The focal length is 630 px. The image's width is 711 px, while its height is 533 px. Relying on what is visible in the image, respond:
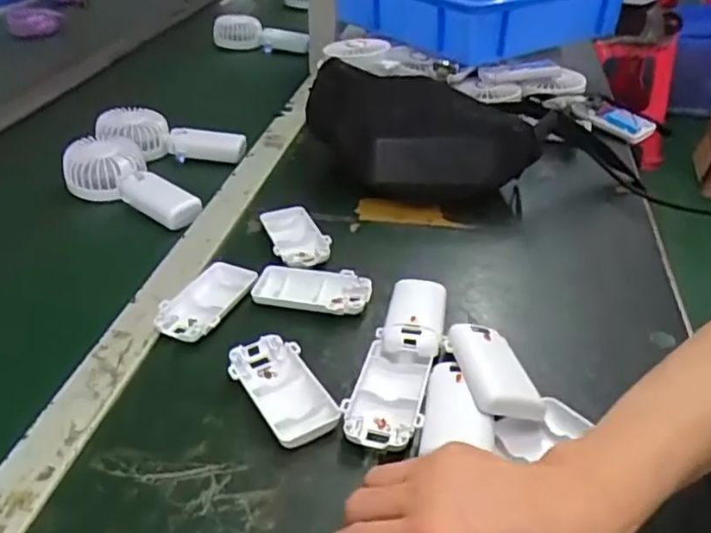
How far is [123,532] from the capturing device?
1.135 feet

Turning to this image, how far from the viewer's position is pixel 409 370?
44.9 centimetres

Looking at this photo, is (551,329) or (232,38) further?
(232,38)

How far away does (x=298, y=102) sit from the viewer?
94.5cm

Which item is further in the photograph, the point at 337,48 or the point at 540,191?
the point at 337,48

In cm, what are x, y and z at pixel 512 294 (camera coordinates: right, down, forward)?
(13.1, 2.4, 53.7)

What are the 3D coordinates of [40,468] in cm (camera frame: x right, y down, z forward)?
(-19.5, 12.5, 37.5)

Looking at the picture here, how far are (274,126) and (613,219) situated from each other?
17.27 inches

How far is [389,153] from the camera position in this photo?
2.111ft

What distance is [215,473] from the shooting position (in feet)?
1.25

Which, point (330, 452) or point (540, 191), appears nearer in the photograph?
point (330, 452)

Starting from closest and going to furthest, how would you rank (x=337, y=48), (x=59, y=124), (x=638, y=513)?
(x=638, y=513) < (x=337, y=48) < (x=59, y=124)

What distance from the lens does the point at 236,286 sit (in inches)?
20.98

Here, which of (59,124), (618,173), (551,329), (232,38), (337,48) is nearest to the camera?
(551,329)

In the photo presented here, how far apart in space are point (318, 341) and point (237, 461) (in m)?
0.12

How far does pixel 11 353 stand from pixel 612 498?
31.74 inches

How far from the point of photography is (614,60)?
225.3 cm

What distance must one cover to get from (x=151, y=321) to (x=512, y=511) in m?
0.32

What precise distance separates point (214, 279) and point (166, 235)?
0.14 meters

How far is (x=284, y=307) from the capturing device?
513mm

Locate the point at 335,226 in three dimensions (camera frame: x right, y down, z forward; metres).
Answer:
(-0.021, -0.040, 0.626)

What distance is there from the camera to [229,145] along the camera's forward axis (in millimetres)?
795

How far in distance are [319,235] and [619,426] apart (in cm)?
33.7
